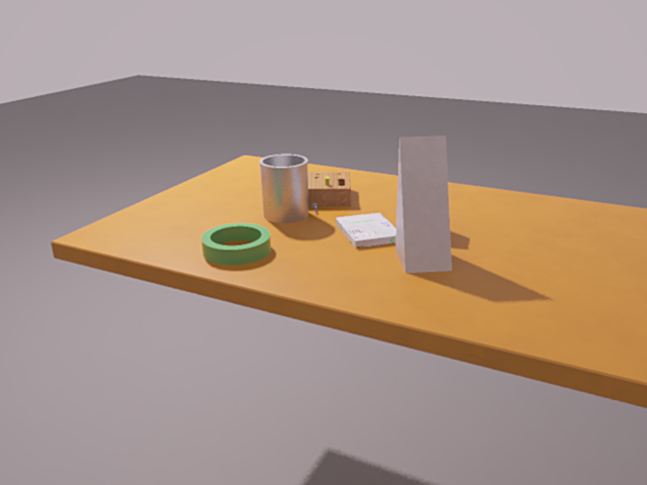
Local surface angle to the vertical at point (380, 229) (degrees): 90°
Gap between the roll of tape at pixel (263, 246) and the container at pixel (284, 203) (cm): 7.0 centimetres
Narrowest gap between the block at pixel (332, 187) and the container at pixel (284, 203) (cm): 0.6 centimetres
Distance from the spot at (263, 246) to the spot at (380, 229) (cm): 18.9 centimetres
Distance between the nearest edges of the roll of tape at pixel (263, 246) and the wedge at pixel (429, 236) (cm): 18.5 centimetres
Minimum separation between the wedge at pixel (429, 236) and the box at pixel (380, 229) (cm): 2.5 centimetres
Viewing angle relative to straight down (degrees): 66°
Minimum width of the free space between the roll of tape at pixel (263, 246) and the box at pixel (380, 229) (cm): 11.9 centimetres
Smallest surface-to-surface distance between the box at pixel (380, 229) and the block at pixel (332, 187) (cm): 7.5 centimetres
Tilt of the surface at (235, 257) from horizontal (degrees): 90°
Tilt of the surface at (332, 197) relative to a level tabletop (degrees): 90°
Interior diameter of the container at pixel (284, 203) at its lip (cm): 7.1 centimetres
